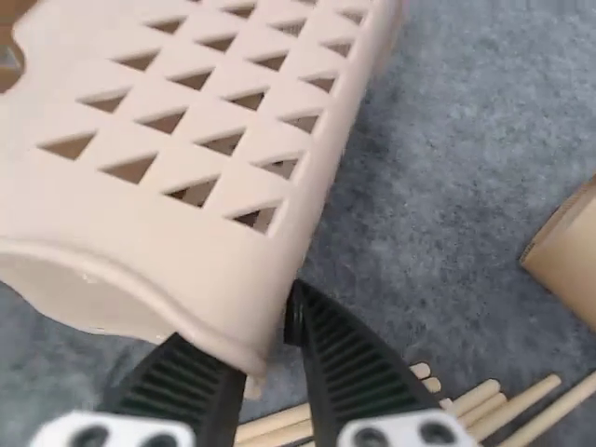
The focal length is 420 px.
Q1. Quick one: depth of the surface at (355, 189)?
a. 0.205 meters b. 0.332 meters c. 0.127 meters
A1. a

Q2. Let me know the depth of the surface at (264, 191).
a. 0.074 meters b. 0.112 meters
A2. b

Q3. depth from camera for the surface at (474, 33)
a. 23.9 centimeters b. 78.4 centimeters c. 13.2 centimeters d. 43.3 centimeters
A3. a

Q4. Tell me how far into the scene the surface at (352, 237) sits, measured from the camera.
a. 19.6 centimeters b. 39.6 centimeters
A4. a

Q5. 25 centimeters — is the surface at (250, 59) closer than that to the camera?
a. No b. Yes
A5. b

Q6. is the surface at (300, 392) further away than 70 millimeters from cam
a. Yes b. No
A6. a

